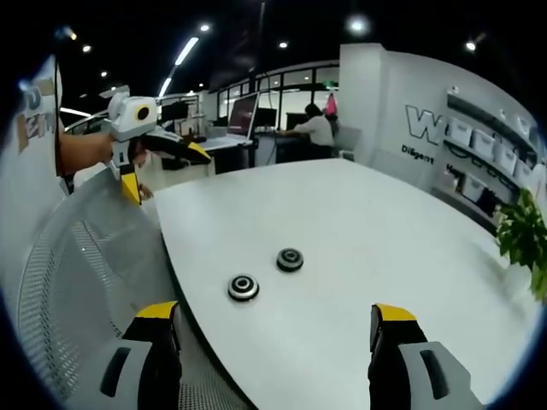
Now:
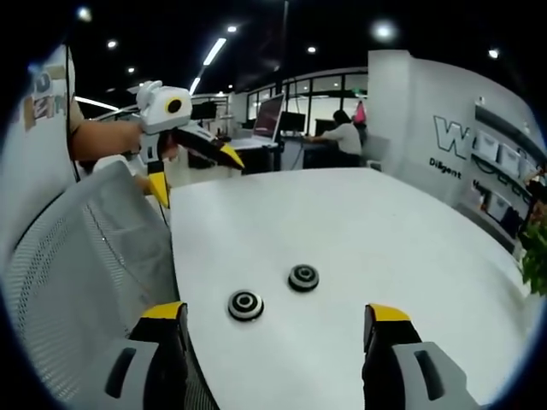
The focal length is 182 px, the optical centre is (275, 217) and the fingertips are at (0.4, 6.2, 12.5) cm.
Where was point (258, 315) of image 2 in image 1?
[255, 295]
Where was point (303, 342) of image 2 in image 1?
[298, 315]
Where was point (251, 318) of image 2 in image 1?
[249, 298]
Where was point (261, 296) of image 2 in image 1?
[256, 279]
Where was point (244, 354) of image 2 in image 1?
[247, 329]
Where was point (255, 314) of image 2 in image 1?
[252, 295]
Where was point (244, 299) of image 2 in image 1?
[242, 282]
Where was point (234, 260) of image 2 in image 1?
[225, 250]
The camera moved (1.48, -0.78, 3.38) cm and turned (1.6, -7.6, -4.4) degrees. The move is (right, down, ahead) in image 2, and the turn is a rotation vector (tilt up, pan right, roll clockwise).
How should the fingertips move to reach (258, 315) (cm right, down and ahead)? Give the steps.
Match in image 1: (255, 295)
Lens distortion: too large to triangulate
Estimated depth ≈ 19.1 cm
Right of the camera ≈ -2.0 cm
Down from the camera ≈ 11.6 cm
Offset = (right, down, depth) - fingertips = (-2.0, 11.6, 19.1) - (0.4, 6.2, 12.5) = (-2.4, 5.4, 6.6) cm
Is that point where the fingertips would close? no
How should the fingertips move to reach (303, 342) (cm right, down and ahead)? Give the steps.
Match in image 1: (298, 315)
Lens distortion: too large to triangulate
Estimated depth ≈ 17.1 cm
Right of the camera ≈ 3.2 cm
Down from the camera ≈ 14.5 cm
Offset = (right, down, depth) - fingertips = (3.2, 14.5, 17.1) - (0.4, 6.2, 12.5) = (2.8, 8.3, 4.6) cm
Is that point where the fingertips would close? no
